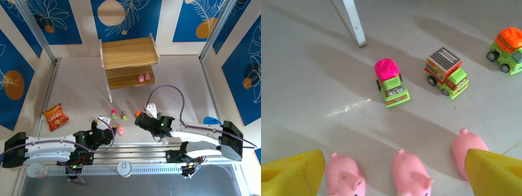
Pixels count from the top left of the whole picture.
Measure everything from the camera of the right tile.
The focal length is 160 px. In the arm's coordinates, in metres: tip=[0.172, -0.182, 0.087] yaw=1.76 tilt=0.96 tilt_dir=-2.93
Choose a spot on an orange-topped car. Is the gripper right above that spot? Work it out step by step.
Orange-topped car: at (507, 50)
Spot straight below the gripper: (396, 167)
Gap right in the image ≈ 0.135 m
Gap up in the image ≈ 0.126 m
Image right, in the arm's axes = (cos(yaw), sin(yaw)) = (cos(1.76), sin(1.76)) = (-0.188, 0.982)
Image up, in the arm's axes = (-sin(yaw), cos(yaw)) = (-0.982, -0.188)
Move = gap right × image right + gap up × image up = 0.135 × (-0.188, 0.982) + 0.126 × (-0.982, -0.188) = (-0.149, 0.109) m
Goal = tip + move = (0.172, -0.182) + (-0.149, 0.109) = (0.023, -0.073) m
Distance to move = √((-0.149)² + 0.109²) = 0.185 m
Lined up (within 0.02 m)? 0.185 ≥ 0.02, so no
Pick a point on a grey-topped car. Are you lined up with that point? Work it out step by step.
Grey-topped car: at (446, 73)
Spot straight below the gripper: (396, 167)
Gap right in the image ≈ 0.055 m
Gap up in the image ≈ 0.089 m
Image right, in the arm's axes = (cos(yaw), sin(yaw)) = (cos(1.76), sin(1.76)) = (-0.188, 0.982)
Image up, in the arm's axes = (-sin(yaw), cos(yaw)) = (-0.982, -0.188)
Move = gap right × image right + gap up × image up = 0.055 × (-0.188, 0.982) + 0.089 × (-0.982, -0.188) = (-0.098, 0.037) m
Goal = tip + move = (0.172, -0.182) + (-0.098, 0.037) = (0.074, -0.145) m
Distance to move = √((-0.098)² + 0.037²) = 0.105 m
Lined up (within 0.02 m)? 0.105 ≥ 0.02, so no
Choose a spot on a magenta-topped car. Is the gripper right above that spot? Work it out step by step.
Magenta-topped car: at (391, 81)
Spot straight below the gripper: (396, 167)
Gap right in the image ≈ -0.003 m
Gap up in the image ≈ 0.084 m
Image right, in the arm's axes = (cos(yaw), sin(yaw)) = (cos(1.76), sin(1.76)) = (-0.188, 0.982)
Image up, in the arm's axes = (-sin(yaw), cos(yaw)) = (-0.982, -0.188)
Move = gap right × image right + gap up × image up = -0.003 × (-0.188, 0.982) + 0.084 × (-0.982, -0.188) = (-0.082, -0.019) m
Goal = tip + move = (0.172, -0.182) + (-0.082, -0.019) = (0.090, -0.201) m
Distance to move = √((-0.082)² + (-0.019)²) = 0.084 m
Lined up (within 0.02 m)? 0.084 ≥ 0.02, so no
